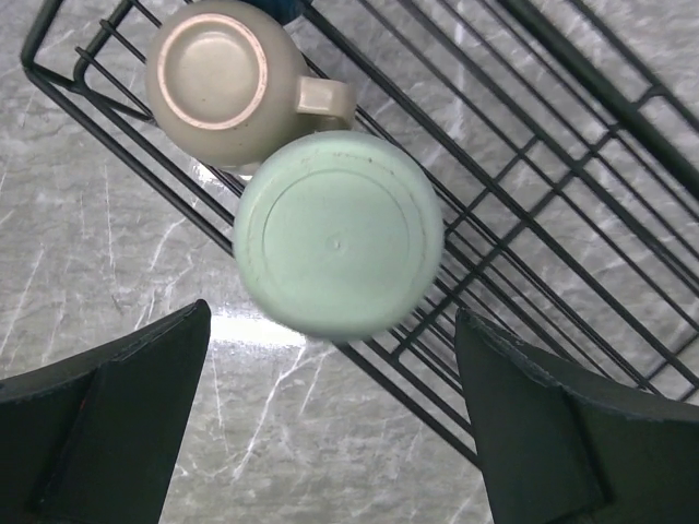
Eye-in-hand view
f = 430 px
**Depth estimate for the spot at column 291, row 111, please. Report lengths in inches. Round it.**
Approximately 6 in

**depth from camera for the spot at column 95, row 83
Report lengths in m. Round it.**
Approximately 0.34 m

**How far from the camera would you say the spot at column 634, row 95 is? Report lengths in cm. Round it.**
Approximately 34 cm

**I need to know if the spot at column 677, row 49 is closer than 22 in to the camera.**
Yes

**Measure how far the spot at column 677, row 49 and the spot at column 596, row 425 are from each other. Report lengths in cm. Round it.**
Approximately 40 cm

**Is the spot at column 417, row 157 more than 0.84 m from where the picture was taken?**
No

